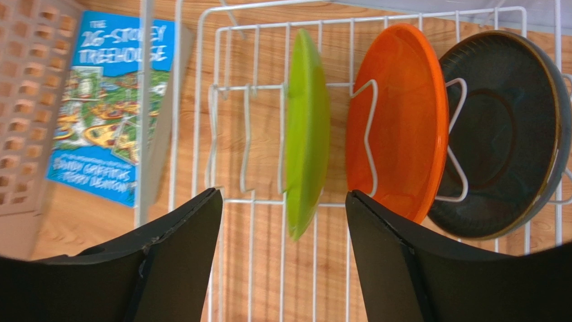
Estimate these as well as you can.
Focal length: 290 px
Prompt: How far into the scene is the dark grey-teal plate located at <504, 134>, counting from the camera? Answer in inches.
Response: 7.5 inches

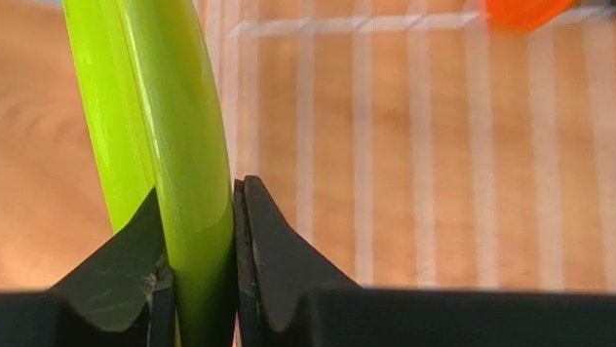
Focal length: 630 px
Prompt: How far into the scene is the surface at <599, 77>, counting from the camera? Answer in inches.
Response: 14.2 inches

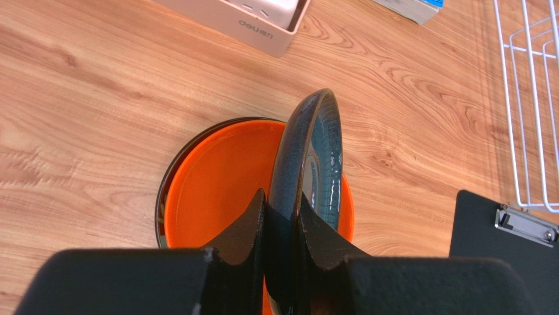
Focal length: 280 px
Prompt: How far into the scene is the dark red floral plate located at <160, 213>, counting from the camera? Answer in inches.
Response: 8.3 inches

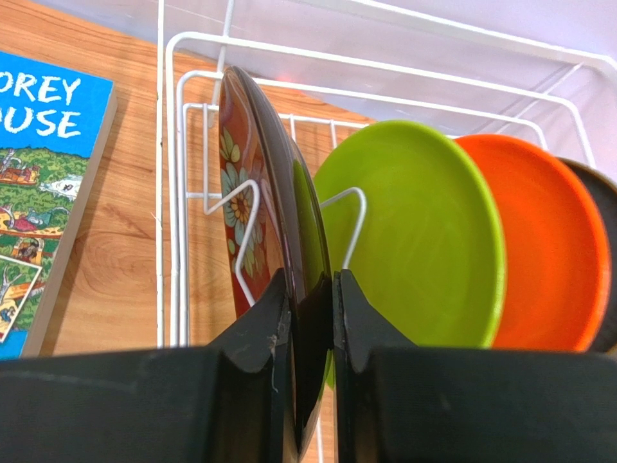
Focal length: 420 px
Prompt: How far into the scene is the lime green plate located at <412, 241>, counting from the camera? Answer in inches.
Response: 7.4 inches

